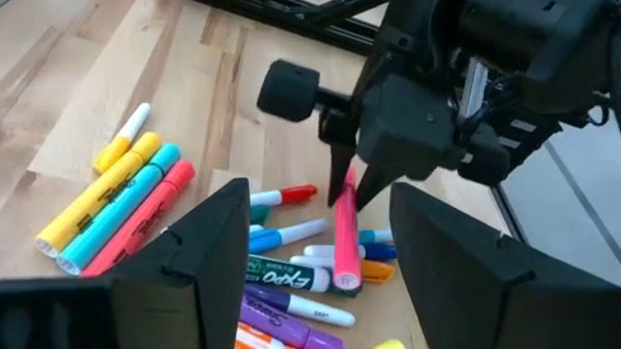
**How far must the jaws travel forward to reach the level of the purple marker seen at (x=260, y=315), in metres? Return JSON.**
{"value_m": 0.106}

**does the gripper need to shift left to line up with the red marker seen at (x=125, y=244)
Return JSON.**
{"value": true}

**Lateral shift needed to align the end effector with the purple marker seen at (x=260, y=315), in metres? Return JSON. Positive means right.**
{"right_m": -0.028}

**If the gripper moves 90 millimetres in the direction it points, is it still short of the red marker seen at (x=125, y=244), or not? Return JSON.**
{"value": true}

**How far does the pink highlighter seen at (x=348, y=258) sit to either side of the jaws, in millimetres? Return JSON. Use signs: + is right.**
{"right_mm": 32}

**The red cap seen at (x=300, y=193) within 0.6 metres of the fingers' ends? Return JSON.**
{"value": true}

